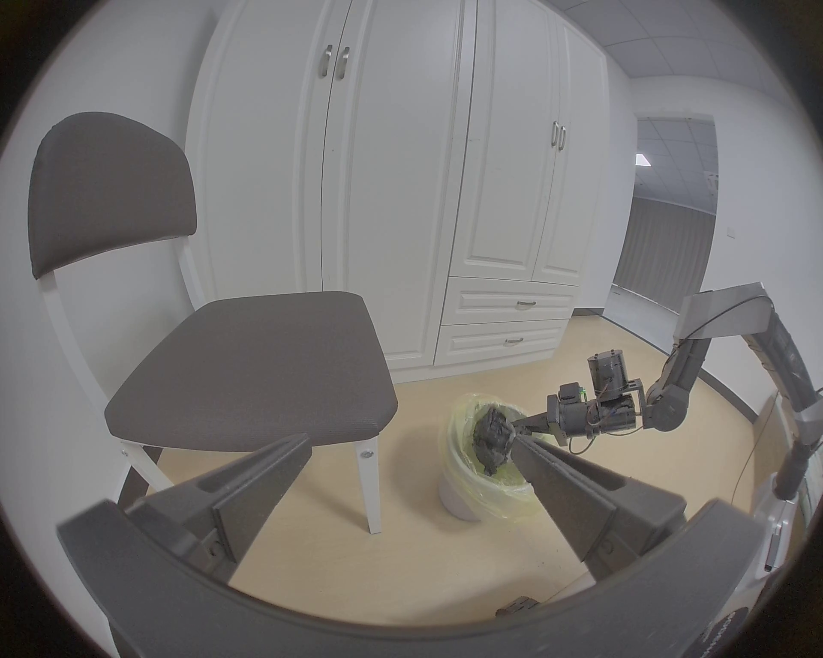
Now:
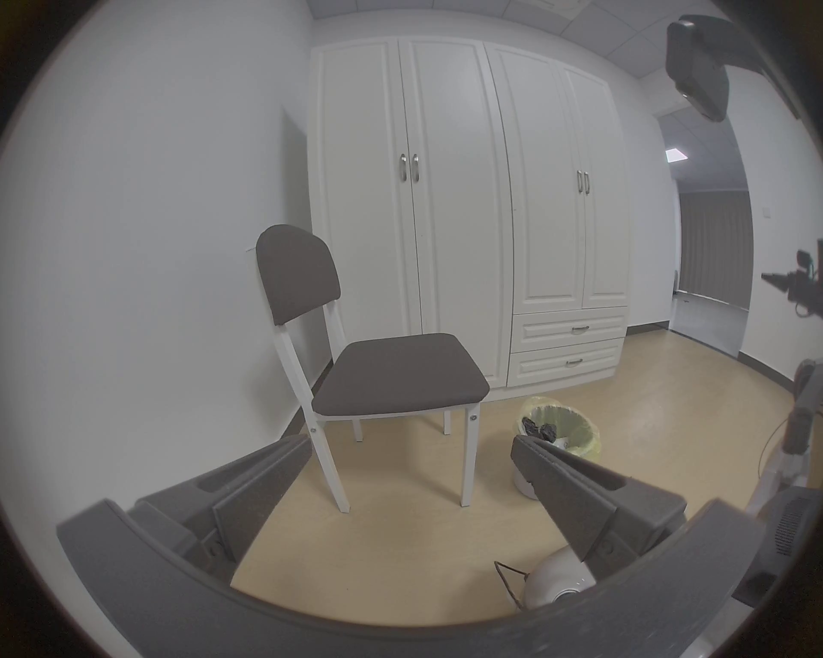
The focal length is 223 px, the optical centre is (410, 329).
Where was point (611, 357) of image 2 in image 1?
[552, 338]
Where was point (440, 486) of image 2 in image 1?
[343, 504]
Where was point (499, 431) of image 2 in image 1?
[423, 425]
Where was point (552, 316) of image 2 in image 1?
[496, 284]
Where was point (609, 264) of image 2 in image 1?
[568, 236]
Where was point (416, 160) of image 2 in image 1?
[345, 56]
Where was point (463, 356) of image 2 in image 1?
[362, 331]
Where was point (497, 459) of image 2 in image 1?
[418, 463]
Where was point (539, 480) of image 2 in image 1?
on the gripper
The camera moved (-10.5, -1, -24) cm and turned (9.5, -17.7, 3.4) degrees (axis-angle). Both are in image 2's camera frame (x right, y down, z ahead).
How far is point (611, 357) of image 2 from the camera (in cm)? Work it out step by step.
Same point in image 1: (552, 338)
Lens distortion: too large to triangulate
Depth ≈ 102.1 cm
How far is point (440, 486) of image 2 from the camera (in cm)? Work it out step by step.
Same point in image 1: (343, 504)
Lens distortion: too large to triangulate
Depth ≈ 63.4 cm
